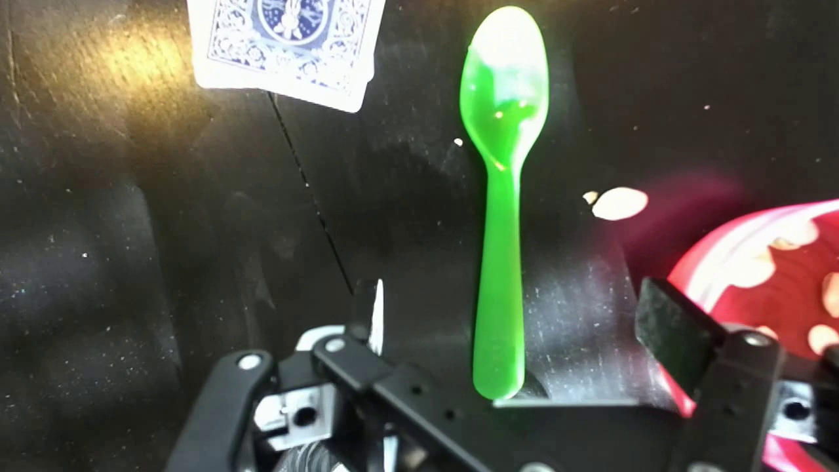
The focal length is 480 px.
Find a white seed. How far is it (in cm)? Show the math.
Location: (620, 202)
Edge pixels: (592, 208), (647, 197)
Apparent size = √((647 − 592)² + (208 − 197)²) = 56 px
Physical size ≈ 2.4 cm
Depth = focal length × physical size ÷ apparent size = 480 × 2.4 ÷ 56 = 20.6 cm
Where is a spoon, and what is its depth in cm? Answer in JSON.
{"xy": [503, 196], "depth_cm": 19.4}
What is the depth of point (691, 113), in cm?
19.4
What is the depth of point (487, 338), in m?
0.207
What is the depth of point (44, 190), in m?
0.191
